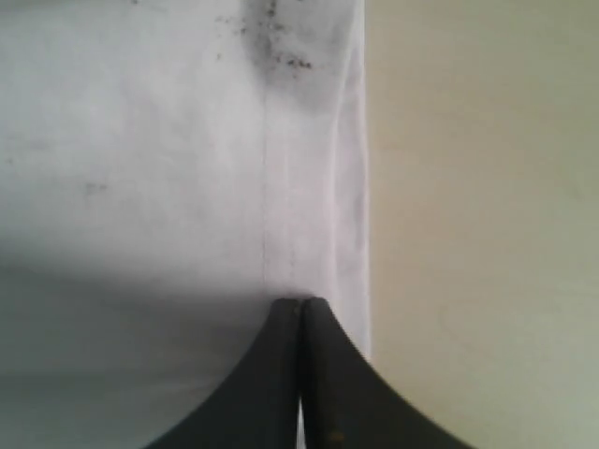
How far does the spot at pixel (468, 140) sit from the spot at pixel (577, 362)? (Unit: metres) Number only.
0.057
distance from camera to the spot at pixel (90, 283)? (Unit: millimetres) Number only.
109
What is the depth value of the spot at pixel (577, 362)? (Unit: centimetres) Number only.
10.7
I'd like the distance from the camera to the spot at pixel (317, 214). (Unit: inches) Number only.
4.4
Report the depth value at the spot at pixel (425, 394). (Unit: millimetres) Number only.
106
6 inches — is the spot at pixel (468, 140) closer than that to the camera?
yep
